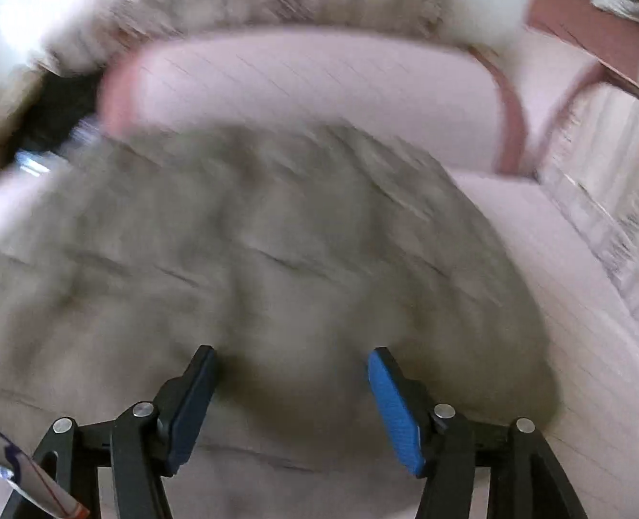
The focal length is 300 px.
Q1. From this vantage point, how far off is point (512, 201)? Answer in meters.
A1. 0.440 m

Q2. So how far away from us is point (170, 455) in this picture? Answer in meters.
A2. 0.056 m

Q3. i need the depth for point (469, 84)
Answer in meters.
A3. 0.424 m

Q4. Can you tell me which is farther away, point (264, 62) or point (528, 149)?
A4. Point (528, 149)

Q5. What depth does the camera see point (469, 140) at? Answer in meters.
A5. 0.461 m

Q6. How far away from the viewer does point (111, 52) sit? Answer in meters.
A6. 0.351 m

